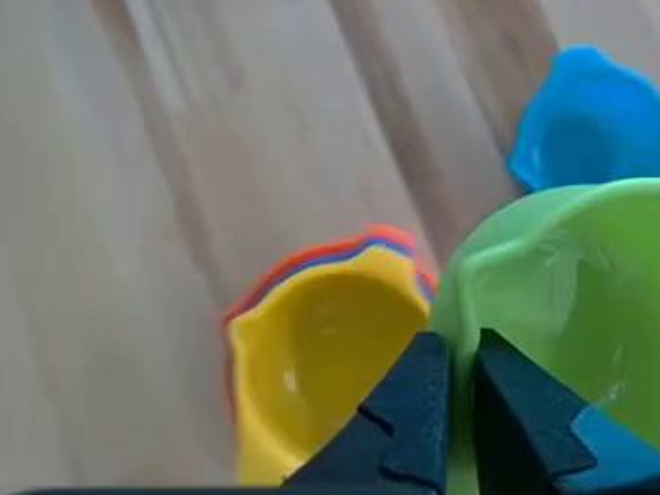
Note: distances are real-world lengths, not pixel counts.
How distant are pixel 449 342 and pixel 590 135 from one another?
18.1 centimetres

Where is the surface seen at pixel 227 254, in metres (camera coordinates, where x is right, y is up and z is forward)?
(-0.044, -0.003, 0.280)

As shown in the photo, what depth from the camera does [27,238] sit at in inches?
11.63

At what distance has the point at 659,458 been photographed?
0.060 meters

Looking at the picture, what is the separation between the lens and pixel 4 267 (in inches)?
11.64

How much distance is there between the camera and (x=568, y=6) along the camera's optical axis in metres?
0.269

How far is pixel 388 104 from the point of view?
10.88 inches

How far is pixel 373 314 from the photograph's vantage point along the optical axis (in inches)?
8.29

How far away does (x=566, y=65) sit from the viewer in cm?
23.3

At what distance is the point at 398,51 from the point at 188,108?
0.100 metres

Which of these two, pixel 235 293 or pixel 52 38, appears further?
pixel 52 38

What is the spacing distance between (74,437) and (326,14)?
221 mm

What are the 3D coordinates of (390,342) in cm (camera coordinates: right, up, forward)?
(2.2, -3.4, 21.4)

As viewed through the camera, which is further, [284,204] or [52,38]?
[52,38]

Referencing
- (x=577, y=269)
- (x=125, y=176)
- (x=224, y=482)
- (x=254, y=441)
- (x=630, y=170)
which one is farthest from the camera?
(x=125, y=176)

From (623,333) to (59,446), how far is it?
25.0 cm

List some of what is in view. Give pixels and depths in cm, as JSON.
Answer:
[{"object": "green measuring cup", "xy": [632, 327], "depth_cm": 12.3}]

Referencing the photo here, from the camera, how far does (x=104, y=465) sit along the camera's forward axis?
27.8 centimetres
